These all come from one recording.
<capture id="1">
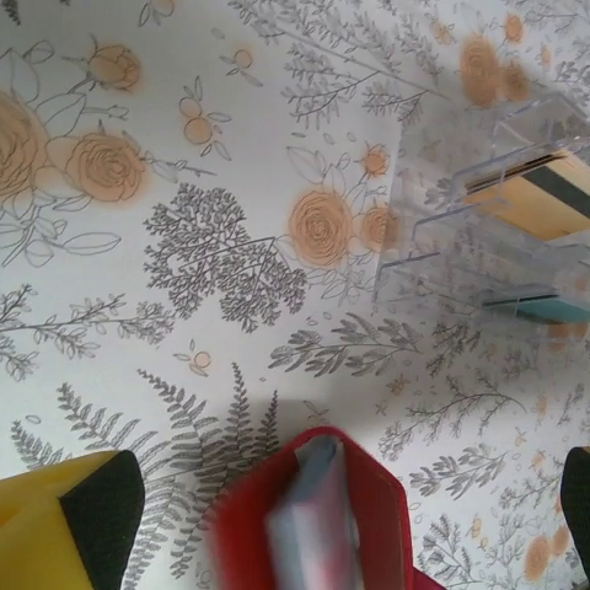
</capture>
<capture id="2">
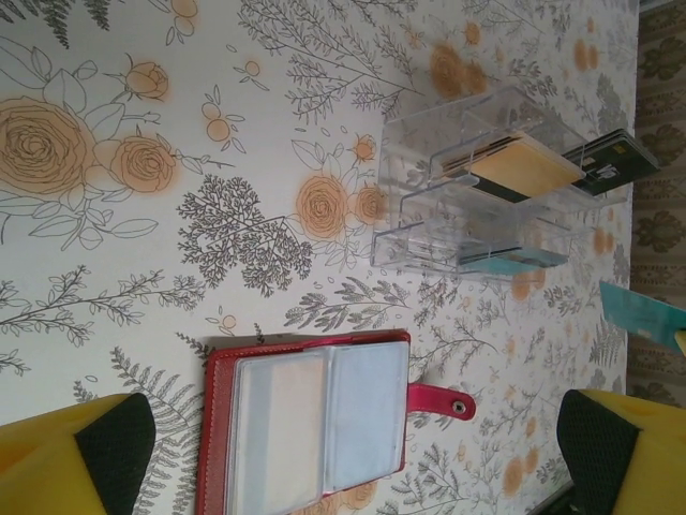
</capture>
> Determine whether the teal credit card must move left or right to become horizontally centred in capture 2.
left
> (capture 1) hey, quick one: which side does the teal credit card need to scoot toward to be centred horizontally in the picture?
left
